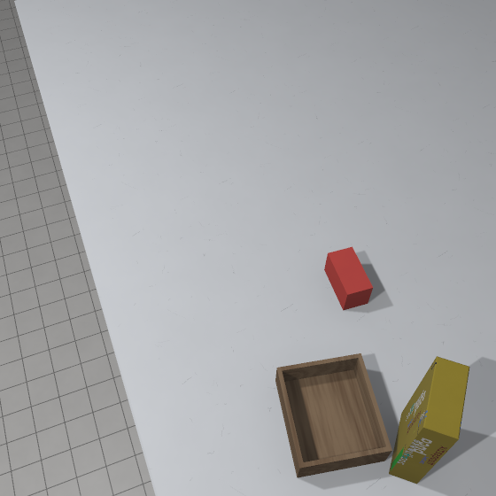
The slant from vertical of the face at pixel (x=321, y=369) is 0 degrees.
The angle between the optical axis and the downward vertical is 35 degrees.
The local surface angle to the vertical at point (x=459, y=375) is 90 degrees.
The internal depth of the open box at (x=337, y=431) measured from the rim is 2.9 cm.
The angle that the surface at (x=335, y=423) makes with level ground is 0 degrees.
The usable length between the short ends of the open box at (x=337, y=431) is 8.8 cm.
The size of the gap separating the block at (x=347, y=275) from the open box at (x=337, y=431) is 6.7 cm.
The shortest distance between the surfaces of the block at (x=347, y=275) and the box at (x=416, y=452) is 12.4 cm.
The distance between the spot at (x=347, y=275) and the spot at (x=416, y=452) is 20.8 cm.
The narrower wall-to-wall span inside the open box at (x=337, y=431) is 7.7 cm.
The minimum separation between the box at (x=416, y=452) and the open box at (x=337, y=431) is 0.5 cm.
